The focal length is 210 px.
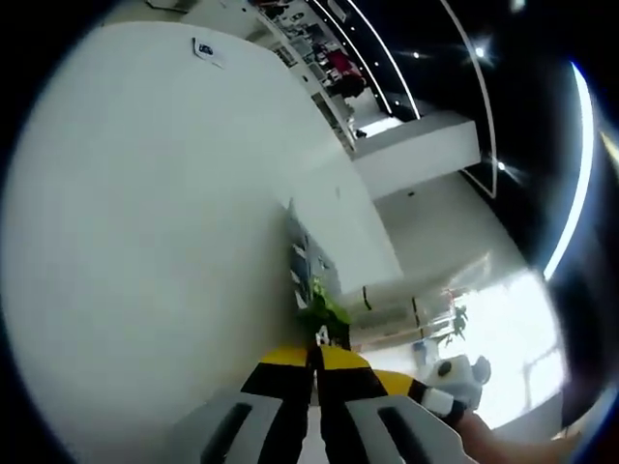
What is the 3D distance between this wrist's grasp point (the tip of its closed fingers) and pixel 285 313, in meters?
0.028

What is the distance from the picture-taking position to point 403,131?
7.268ft

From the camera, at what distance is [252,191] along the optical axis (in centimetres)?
15.6

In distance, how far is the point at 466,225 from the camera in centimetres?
235.1

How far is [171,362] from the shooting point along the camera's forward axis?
2.40 inches

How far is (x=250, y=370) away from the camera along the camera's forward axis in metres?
0.096

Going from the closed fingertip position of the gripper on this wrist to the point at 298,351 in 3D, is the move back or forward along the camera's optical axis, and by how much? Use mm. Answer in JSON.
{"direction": "back", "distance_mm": 25}

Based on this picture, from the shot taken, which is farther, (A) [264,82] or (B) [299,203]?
(A) [264,82]

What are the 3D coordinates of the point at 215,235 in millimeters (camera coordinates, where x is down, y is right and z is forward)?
(-10, -60, 109)

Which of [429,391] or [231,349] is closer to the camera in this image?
[231,349]

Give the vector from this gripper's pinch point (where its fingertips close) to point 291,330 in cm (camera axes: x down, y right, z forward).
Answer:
(0.6, -1.6, 1.7)

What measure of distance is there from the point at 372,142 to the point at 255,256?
2846mm

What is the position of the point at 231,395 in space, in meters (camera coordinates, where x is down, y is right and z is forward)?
(0.051, -0.030, 0.055)

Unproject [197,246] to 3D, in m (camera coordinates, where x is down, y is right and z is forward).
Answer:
(-0.003, -0.064, 0.096)

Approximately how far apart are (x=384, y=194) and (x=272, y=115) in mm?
2724

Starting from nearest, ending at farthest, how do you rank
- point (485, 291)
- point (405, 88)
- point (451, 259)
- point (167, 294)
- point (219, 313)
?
point (167, 294) → point (219, 313) → point (485, 291) → point (451, 259) → point (405, 88)

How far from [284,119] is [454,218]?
3063 millimetres

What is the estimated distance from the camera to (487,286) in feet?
5.926

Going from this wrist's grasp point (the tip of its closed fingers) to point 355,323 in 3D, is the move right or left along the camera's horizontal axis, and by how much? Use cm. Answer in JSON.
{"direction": "right", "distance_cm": 4.2}

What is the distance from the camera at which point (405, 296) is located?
0.184m

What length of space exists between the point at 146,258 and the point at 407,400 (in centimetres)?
11.9

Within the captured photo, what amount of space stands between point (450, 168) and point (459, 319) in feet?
7.598

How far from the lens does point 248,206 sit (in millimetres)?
145

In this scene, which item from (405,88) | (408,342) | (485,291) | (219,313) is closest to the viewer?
(219,313)

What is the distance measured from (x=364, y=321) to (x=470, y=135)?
299.8 centimetres

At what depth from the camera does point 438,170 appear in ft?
7.465

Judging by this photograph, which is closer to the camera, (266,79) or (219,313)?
(219,313)
